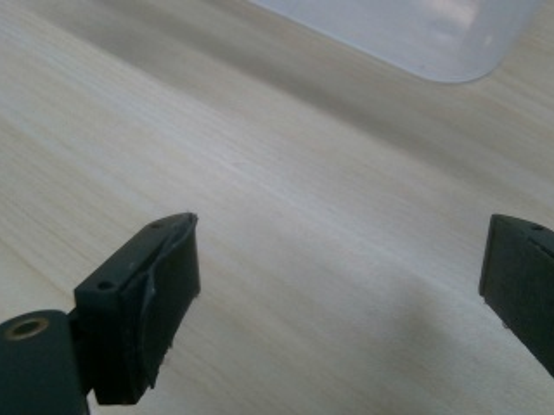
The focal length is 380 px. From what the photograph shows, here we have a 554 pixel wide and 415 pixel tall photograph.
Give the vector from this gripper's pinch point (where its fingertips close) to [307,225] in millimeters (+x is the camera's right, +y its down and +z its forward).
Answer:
(-6, 0, 22)

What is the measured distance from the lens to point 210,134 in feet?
0.49

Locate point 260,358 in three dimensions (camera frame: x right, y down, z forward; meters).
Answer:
(-0.005, 0.048, 0.119)

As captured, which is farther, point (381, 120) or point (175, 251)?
point (381, 120)

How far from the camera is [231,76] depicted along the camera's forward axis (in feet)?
0.53

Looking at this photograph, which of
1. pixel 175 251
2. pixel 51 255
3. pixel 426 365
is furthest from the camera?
pixel 51 255

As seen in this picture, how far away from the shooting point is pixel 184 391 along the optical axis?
0.12 metres

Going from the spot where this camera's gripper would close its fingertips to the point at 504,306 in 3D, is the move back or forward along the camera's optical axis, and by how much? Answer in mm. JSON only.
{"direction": "back", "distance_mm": 30}

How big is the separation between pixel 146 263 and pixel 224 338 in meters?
0.06

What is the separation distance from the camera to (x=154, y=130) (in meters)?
0.15

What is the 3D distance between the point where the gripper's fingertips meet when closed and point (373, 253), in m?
0.03

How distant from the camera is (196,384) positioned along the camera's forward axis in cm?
11.7

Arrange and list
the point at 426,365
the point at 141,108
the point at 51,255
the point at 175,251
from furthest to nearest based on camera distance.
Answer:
the point at 141,108
the point at 51,255
the point at 426,365
the point at 175,251

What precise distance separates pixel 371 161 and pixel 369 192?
0.01 metres

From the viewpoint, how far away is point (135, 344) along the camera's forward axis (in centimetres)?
6.6

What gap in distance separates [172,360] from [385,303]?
0.231 ft

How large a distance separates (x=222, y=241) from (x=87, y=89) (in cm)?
9.1

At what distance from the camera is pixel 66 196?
145mm

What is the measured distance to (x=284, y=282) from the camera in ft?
0.42

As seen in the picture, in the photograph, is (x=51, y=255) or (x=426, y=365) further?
(x=51, y=255)

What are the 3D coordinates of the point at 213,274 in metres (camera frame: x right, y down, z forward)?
(-0.021, 0.023, 0.130)

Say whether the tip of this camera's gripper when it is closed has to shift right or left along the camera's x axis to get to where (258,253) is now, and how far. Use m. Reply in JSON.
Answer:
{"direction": "left", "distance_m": 0.023}

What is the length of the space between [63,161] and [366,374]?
135mm

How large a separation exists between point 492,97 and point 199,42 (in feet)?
0.42

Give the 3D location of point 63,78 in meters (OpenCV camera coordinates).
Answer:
(-0.090, -0.055, 0.166)

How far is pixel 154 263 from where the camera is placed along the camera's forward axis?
72mm
